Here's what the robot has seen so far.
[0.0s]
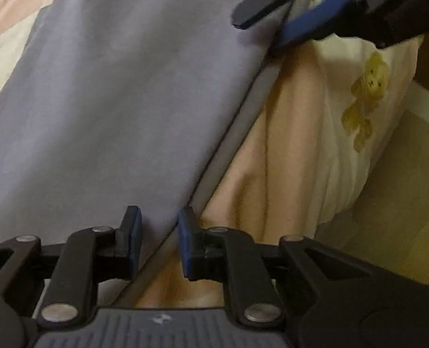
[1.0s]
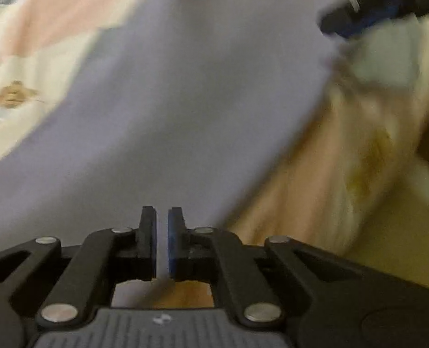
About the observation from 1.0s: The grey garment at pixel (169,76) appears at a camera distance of 24 cm.
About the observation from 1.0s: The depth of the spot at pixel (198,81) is 24 cm.
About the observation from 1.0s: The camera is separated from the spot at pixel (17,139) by 23 cm.
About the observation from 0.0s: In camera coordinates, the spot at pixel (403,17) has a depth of 15 cm.
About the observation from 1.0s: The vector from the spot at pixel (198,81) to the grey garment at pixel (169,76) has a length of 2 cm.
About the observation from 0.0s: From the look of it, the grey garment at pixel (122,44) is 20 cm from the camera.
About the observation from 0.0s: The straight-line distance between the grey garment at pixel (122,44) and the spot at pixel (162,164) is 8 cm.
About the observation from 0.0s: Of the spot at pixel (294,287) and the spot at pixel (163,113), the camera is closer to the spot at pixel (294,287).
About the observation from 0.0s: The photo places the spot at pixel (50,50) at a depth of 21 cm.
